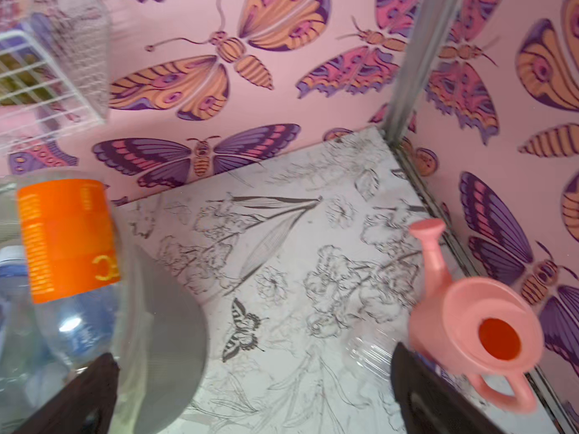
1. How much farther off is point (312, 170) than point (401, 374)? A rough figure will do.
~480 millimeters
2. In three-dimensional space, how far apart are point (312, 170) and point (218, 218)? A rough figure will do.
~209 millimeters
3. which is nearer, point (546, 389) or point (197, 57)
point (197, 57)
